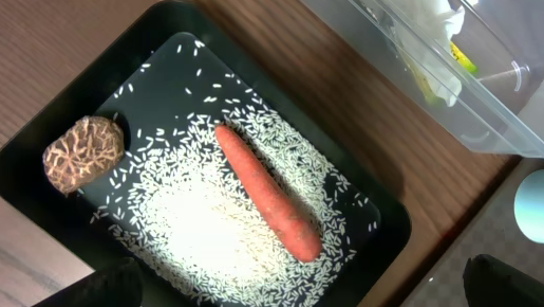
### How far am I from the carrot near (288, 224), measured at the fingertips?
7.2in

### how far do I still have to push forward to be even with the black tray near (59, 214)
5.7in

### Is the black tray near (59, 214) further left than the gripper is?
Yes

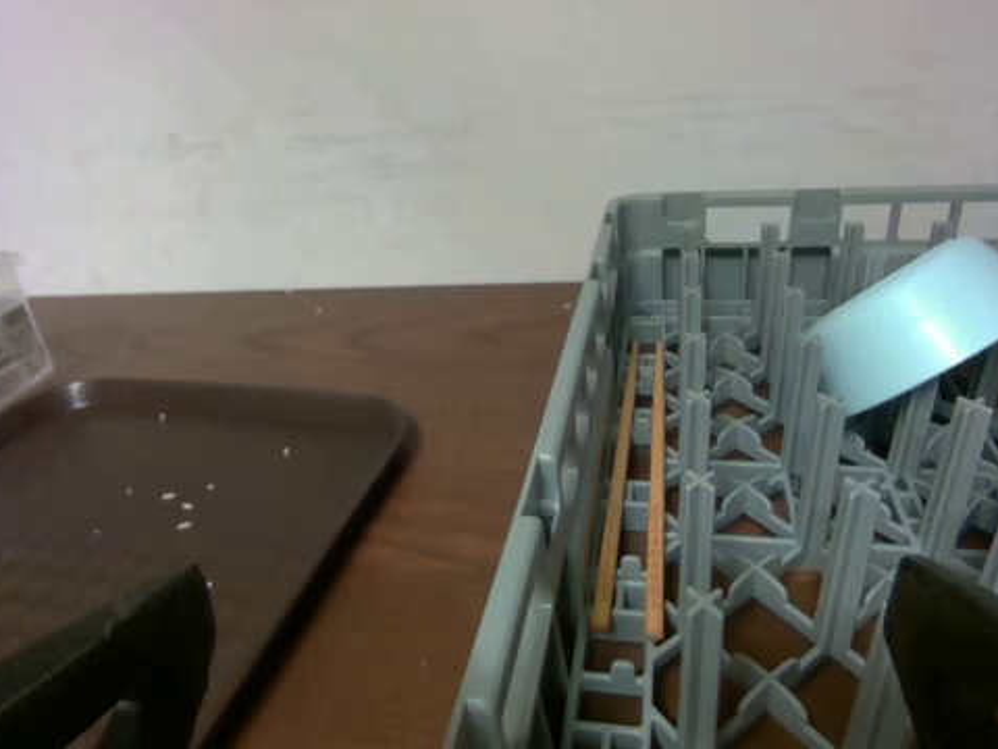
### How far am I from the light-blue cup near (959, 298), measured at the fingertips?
11.5in

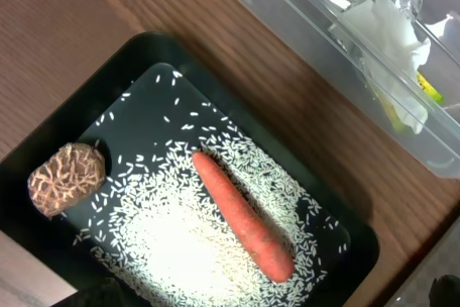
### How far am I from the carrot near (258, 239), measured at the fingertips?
7.2in

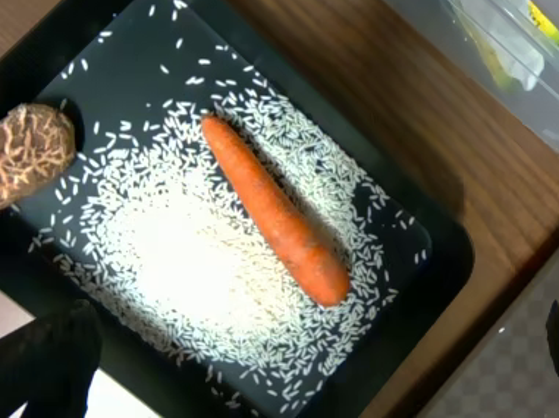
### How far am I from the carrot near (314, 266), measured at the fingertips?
7.3in

